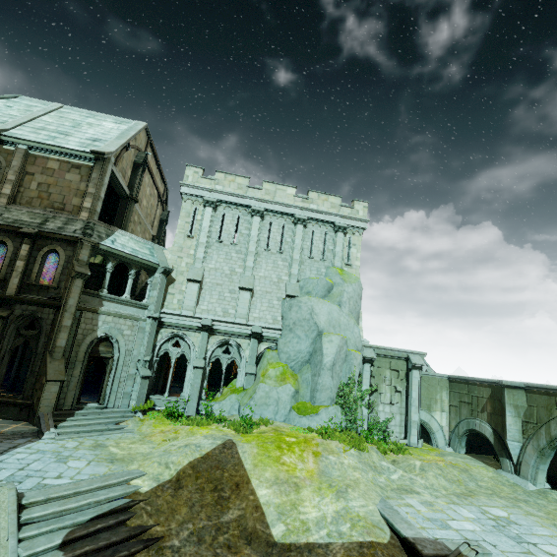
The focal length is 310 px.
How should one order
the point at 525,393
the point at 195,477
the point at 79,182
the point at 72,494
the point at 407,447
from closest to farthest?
the point at 72,494 → the point at 195,477 → the point at 525,393 → the point at 79,182 → the point at 407,447

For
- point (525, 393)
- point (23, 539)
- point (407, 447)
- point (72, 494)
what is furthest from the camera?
point (407, 447)

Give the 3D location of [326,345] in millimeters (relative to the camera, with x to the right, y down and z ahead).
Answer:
(2816, 3998, 18454)

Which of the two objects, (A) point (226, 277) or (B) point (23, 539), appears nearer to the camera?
(B) point (23, 539)

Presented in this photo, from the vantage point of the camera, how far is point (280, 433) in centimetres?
1507

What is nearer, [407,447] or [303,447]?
[303,447]

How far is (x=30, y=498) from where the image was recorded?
326 inches

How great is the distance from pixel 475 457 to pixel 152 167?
32.8m

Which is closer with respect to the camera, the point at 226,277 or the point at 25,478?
the point at 25,478

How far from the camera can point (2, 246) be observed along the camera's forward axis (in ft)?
61.1

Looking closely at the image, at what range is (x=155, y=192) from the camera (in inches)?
1200

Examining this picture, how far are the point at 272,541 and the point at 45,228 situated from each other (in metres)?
17.5

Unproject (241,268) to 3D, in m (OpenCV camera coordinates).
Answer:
(-2.54, -0.67, 21.74)

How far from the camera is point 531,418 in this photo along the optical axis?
16.0 metres

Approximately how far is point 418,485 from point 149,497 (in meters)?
11.0

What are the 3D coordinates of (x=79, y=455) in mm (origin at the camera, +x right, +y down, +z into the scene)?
(-7637, 6796, 11897)

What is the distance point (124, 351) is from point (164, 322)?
280 cm

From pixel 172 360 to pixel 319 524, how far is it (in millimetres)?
12815

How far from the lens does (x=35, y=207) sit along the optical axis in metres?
17.8

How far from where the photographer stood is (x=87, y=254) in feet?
54.4

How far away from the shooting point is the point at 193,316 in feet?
65.1

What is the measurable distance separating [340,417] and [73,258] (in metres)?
16.9

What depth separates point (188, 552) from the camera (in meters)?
8.40
